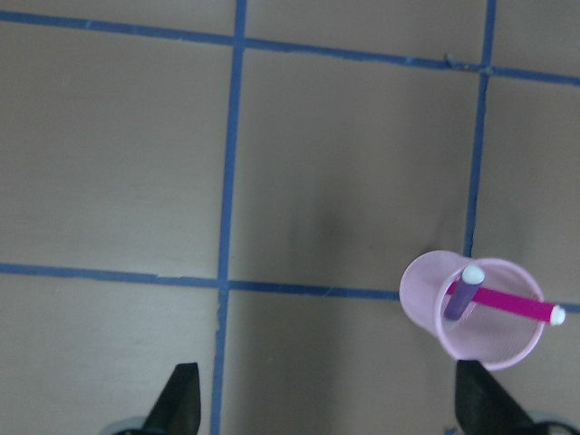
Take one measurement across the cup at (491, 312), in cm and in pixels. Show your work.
Real span ≈ 12.4 cm
Endpoints: (401, 284), (542, 329)
Span in pixels = √((542 − 401)² + (329 − 284)²) = 148 px
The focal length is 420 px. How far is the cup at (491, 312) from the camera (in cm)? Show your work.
Distance = focal length × real span ÷ span in pixels = 420 × 12.4 ÷ 148 = 35.2 cm
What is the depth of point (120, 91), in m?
0.40
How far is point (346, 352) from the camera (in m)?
0.42
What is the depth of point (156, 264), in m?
0.41
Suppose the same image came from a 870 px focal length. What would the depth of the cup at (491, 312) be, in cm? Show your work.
Distance = focal length × real span ÷ span in pixels = 870 × 12.4 ÷ 148 = 72.9 cm
